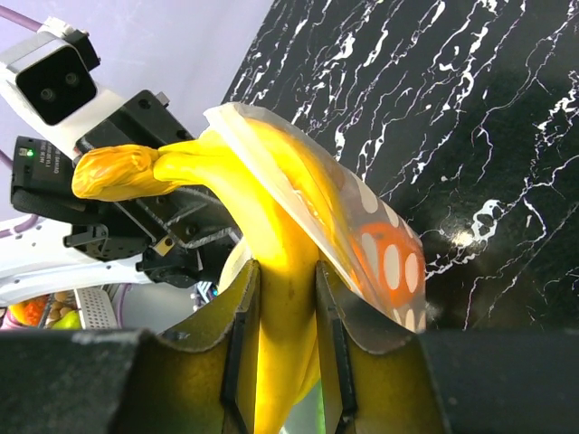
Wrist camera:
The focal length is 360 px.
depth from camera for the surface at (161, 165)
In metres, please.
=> 0.152 metres
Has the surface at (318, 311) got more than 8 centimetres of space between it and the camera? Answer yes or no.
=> yes
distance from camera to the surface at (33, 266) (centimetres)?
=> 38.8 centimetres
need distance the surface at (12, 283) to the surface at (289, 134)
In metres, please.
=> 0.440 metres
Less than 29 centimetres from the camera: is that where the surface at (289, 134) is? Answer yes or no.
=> yes
